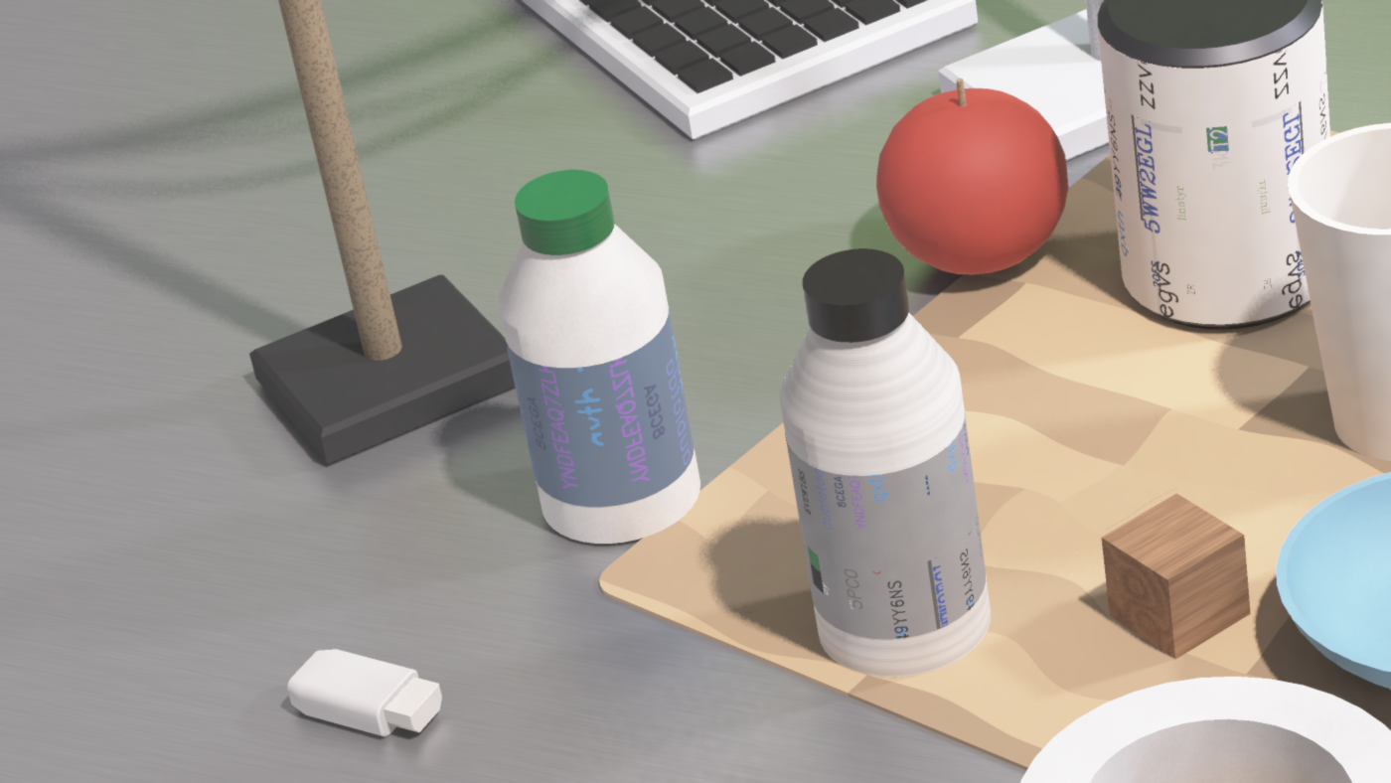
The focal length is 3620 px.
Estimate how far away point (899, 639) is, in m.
1.10
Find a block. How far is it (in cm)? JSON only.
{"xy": [1176, 575], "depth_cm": 107.8}
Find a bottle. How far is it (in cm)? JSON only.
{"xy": [595, 367], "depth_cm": 114.5}
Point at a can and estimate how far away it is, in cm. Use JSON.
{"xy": [1211, 151], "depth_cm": 118.8}
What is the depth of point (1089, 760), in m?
1.02
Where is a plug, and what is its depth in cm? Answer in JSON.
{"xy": [364, 693], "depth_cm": 112.1}
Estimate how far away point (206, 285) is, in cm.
135.9
